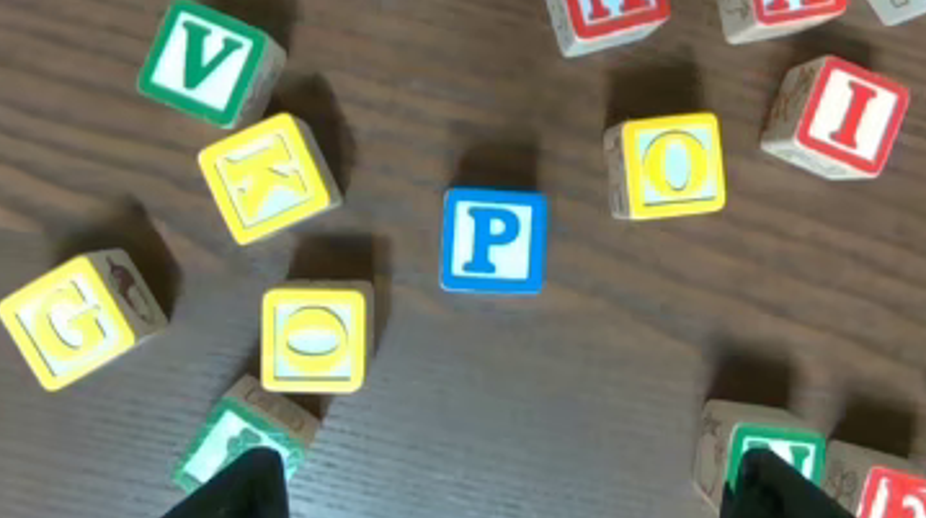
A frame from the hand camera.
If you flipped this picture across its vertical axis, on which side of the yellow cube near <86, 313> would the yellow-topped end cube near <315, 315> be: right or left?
left
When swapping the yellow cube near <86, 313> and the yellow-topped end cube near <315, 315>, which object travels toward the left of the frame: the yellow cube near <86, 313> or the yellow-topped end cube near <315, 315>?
the yellow-topped end cube
